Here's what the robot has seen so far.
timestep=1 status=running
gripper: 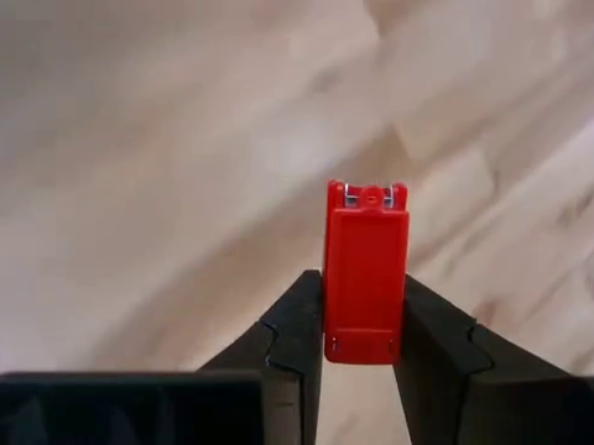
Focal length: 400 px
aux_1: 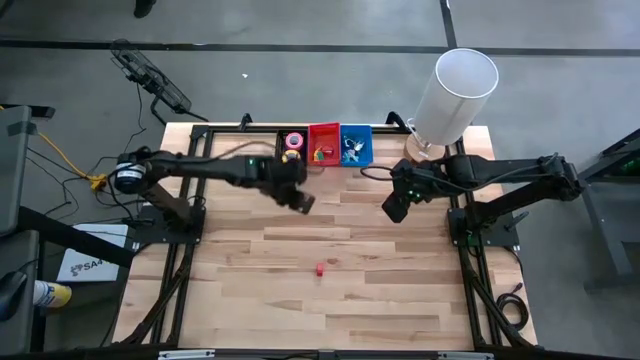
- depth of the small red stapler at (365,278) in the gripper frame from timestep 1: 86 millimetres
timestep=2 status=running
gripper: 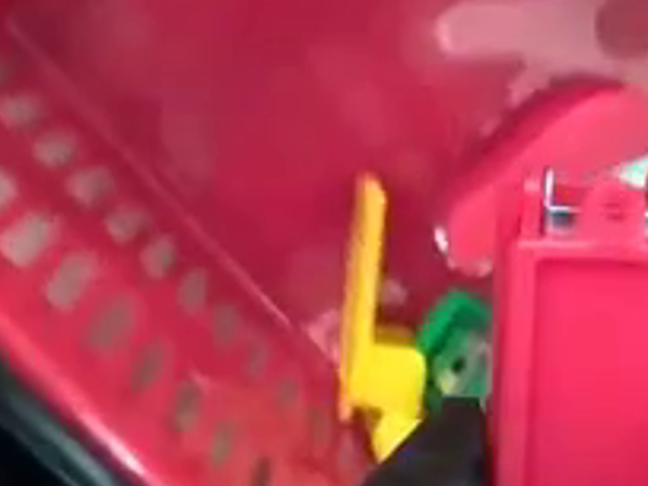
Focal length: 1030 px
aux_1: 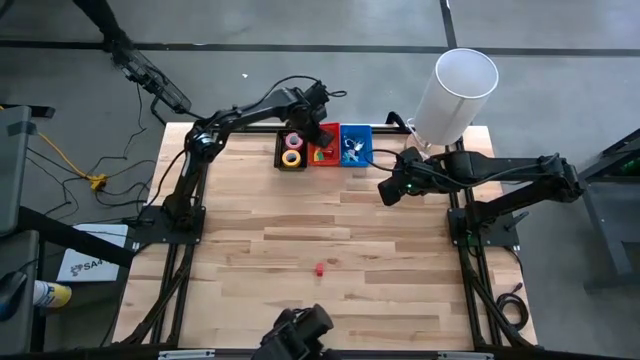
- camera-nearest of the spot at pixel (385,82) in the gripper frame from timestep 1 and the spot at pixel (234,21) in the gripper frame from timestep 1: The spot at pixel (234,21) in the gripper frame from timestep 1
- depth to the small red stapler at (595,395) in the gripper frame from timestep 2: 84 millimetres
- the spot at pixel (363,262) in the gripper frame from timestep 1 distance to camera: 85 millimetres
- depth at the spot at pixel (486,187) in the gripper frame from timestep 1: 262 millimetres
